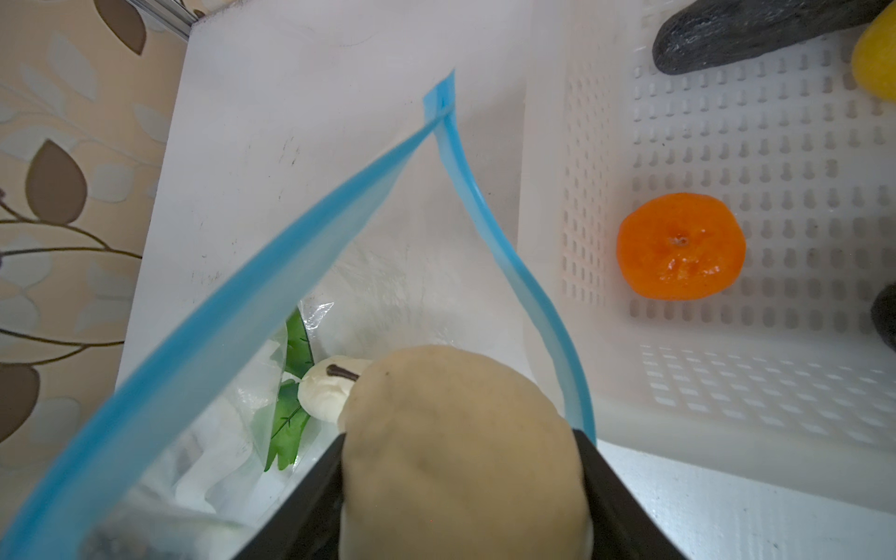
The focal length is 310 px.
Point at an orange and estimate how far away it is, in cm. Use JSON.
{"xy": [679, 243], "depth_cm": 16.1}
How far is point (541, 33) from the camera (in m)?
0.152
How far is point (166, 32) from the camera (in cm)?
56.9
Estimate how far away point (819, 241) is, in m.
0.175
